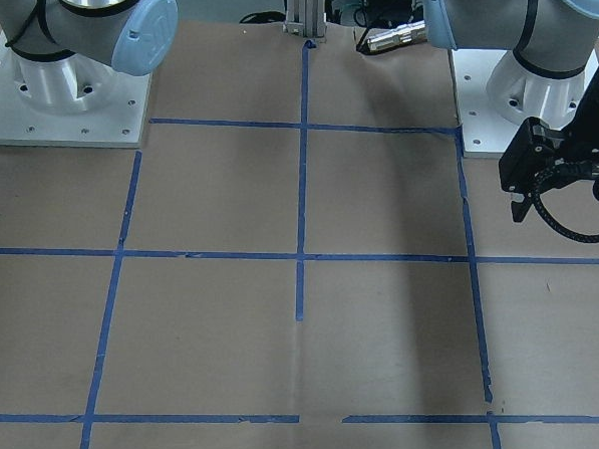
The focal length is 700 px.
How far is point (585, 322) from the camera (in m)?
0.94
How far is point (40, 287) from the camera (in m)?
0.93
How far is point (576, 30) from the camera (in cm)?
95.6
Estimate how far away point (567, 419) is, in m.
0.87
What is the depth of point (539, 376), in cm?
89.9
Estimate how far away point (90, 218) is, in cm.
98.8
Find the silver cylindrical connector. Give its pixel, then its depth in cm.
(407, 34), 117.0 cm
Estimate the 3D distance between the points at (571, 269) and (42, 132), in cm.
80.0
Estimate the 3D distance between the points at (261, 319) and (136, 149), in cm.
35.4
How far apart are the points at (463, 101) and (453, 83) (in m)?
0.05
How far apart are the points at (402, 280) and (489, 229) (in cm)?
15.9
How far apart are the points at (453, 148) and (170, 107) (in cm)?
44.8
